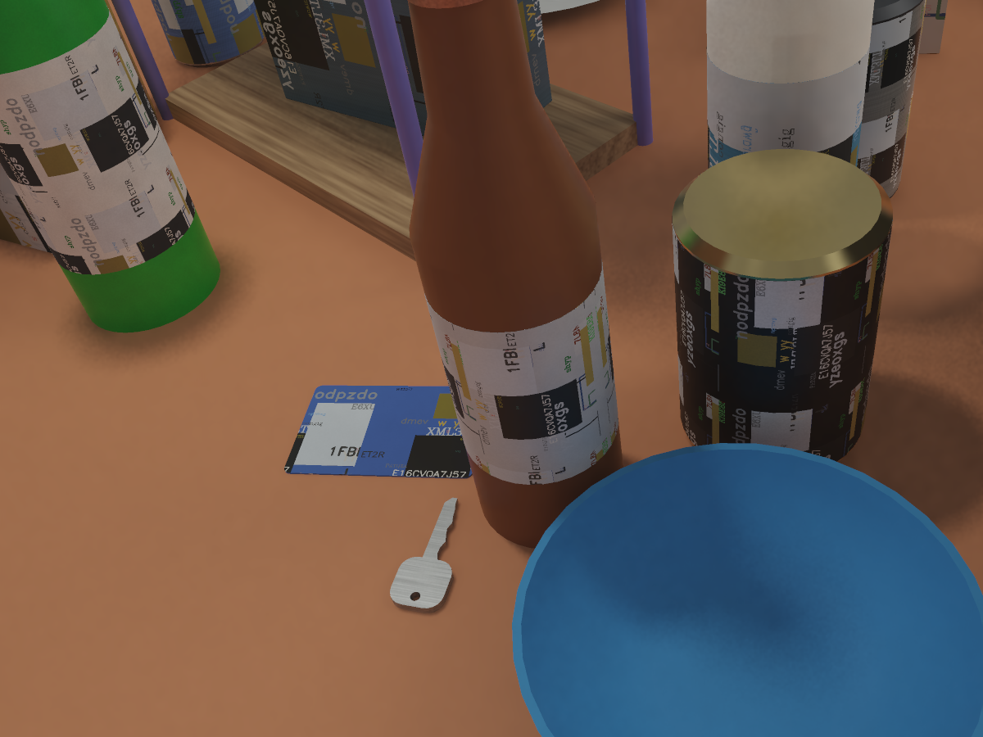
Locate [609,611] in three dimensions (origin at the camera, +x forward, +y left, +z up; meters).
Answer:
(0.357, -0.042, -0.086)

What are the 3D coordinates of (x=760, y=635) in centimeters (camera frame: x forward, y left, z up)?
(34.9, -9.3, -9.2)

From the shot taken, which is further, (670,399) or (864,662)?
(670,399)

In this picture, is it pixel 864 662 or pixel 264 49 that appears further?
pixel 264 49

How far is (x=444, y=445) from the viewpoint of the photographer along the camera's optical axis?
440mm

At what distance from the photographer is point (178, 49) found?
2.463ft

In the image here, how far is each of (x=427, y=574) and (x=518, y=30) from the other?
0.21 metres

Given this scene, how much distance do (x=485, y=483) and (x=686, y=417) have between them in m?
0.09

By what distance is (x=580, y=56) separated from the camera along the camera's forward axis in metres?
0.68

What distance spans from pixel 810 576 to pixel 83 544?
29.9 centimetres

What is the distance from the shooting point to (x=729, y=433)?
387 millimetres

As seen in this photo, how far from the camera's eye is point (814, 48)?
0.38m

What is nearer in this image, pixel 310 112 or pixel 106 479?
pixel 106 479

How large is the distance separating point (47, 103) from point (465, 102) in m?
0.26

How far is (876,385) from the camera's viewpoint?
427 mm

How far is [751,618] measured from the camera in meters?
0.35

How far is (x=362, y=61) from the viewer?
59.3 cm
